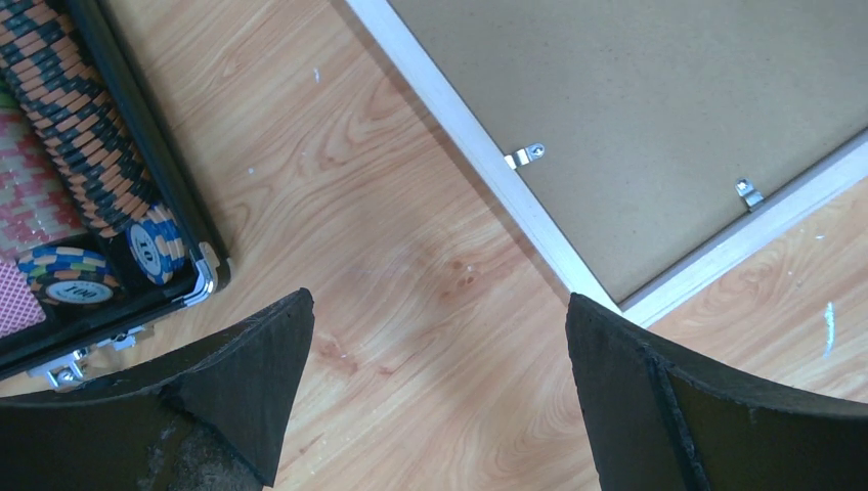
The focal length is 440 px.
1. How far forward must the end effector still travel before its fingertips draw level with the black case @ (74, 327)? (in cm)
3 centimeters.
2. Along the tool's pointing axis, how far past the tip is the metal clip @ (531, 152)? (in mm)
111 millimeters.
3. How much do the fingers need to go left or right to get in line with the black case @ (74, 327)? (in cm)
19 centimeters left.
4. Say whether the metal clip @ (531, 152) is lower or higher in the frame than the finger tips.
Higher.
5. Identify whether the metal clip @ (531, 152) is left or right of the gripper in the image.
Right.
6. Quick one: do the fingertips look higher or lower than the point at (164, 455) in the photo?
Higher.
